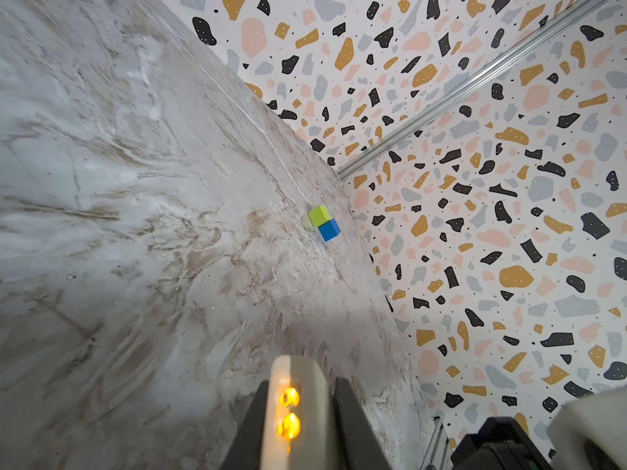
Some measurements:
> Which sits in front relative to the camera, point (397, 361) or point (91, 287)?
Point (91, 287).
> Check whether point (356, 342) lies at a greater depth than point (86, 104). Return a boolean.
True
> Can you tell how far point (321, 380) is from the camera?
Around 8.0 centimeters.
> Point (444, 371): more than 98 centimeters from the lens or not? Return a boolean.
False
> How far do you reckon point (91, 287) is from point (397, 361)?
Around 58.4 centimeters.
